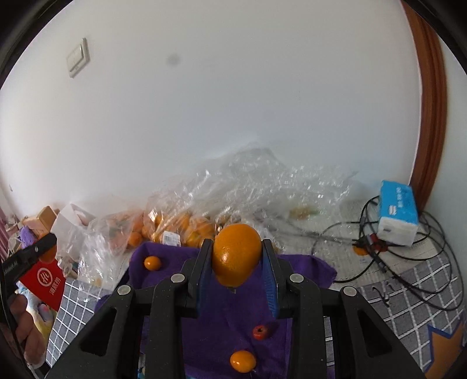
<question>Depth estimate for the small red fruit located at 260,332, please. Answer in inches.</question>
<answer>7.3 in</answer>
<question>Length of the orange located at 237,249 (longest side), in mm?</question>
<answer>41 mm</answer>
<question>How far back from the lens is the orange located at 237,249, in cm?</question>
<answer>10.1 cm</answer>
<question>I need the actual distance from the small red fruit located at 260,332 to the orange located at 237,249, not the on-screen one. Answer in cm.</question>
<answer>16.8 cm</answer>
